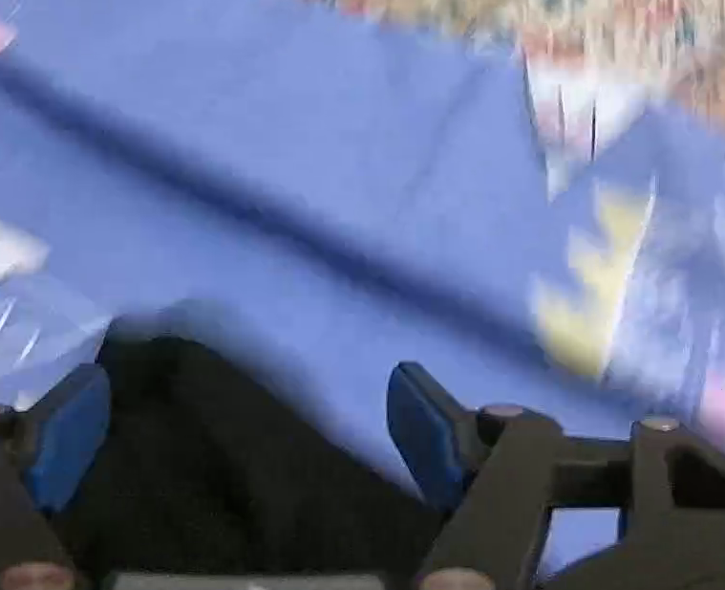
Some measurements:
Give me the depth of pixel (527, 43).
~46.1 cm
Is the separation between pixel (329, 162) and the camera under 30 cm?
No
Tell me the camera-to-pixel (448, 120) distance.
~43.4 cm
